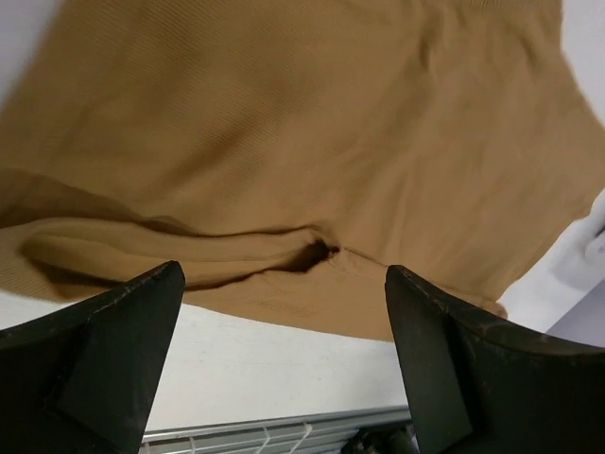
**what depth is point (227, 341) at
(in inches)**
11.7 in.

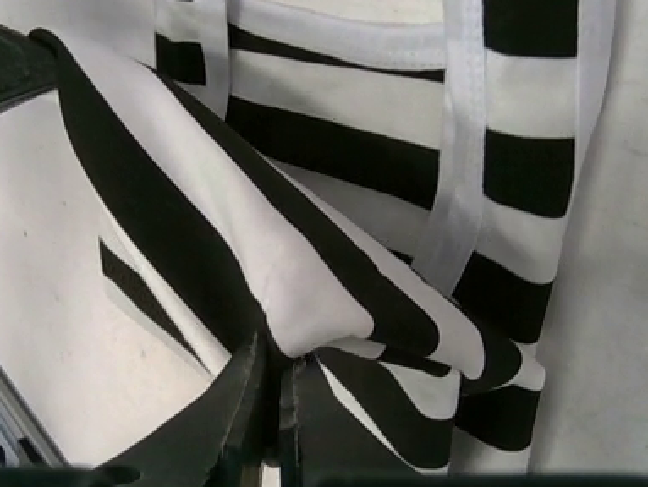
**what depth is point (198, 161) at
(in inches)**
7.5 in.

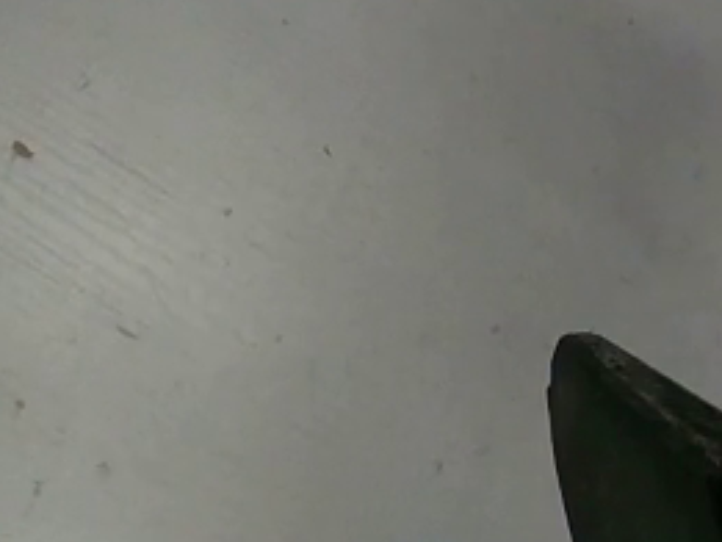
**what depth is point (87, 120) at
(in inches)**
13.5 in.

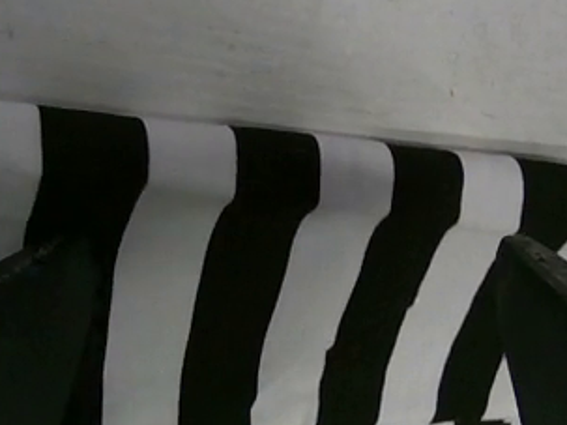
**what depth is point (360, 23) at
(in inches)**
6.1 in.

